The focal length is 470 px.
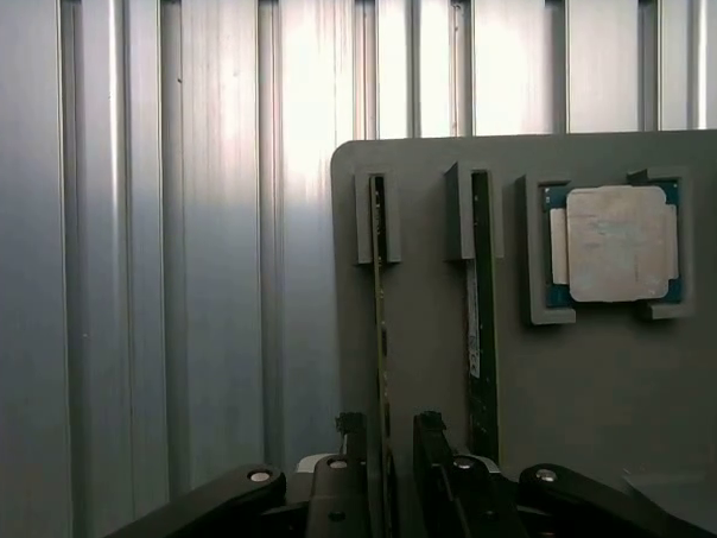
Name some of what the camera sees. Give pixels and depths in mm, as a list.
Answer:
- ribbed metal table (164,284): 192 mm
- grey holder (581,393): 185 mm
- square silver processor (615,242): 172 mm
- ram (378,296): 164 mm

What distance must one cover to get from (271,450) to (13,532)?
0.361 feet

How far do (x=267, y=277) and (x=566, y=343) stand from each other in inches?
4.87

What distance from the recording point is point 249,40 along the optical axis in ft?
0.63

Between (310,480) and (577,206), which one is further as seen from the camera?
(577,206)

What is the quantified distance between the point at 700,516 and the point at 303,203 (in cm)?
18.6

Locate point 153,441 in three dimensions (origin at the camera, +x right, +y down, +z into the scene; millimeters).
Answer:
(-84, 71, 190)

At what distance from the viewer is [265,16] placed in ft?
0.65

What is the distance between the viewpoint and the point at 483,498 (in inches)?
3.42

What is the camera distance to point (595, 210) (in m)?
0.17

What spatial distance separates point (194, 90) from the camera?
0.19m

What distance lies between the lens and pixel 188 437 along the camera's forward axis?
190 mm

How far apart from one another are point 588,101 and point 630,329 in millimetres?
96

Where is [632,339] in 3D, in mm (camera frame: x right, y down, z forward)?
(111, 28, 185)

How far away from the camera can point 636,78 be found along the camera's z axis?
0.640ft

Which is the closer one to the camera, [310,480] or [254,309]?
[310,480]

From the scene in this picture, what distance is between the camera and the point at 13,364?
0.19 metres
